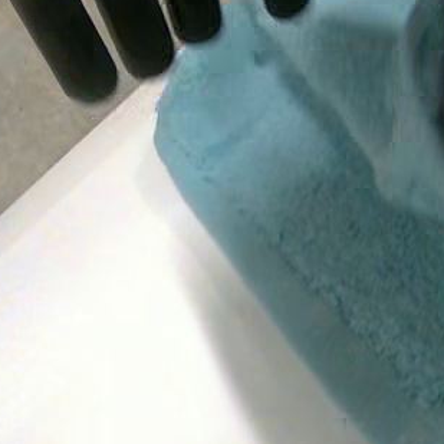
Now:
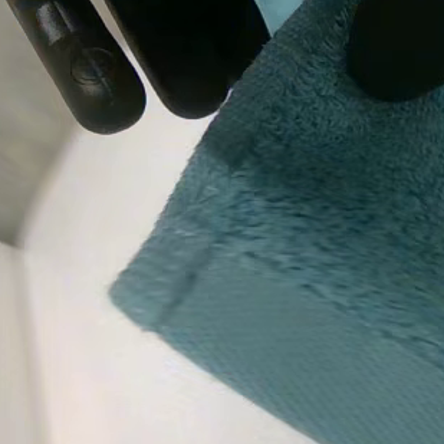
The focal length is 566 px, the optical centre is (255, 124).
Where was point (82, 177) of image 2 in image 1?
[5, 236]
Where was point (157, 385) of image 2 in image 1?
out of view
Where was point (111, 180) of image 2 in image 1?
[27, 246]
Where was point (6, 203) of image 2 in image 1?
out of view
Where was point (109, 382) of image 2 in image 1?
out of view
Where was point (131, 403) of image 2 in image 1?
out of view
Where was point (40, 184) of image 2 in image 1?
out of view
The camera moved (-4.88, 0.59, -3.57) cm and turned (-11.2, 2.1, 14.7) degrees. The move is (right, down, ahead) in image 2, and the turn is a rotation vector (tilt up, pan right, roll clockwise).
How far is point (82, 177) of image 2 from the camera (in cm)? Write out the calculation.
Match in image 1: (5, 236)
Lens distortion: small
Without the rotation = (5, 236) rotated by (11.2, -2.1, -14.7) degrees = (10, 187)
Parallax in x = 10 − 82 = -72 px
Pixels from centre = 10 − 255 = -245 px
Depth = (focal length × move right − pixels from centre × move ahead) / parallax = (566 × (-4.88) − (-245) × (-3.57)) / (-72) = (-2762.08 − 874.65) / (-72) = -3636.73 / (-72) = 50.5 cm
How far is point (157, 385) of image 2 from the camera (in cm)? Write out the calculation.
Match in image 1: out of view, so can't triangulate
Depth ≈ 31.9 cm
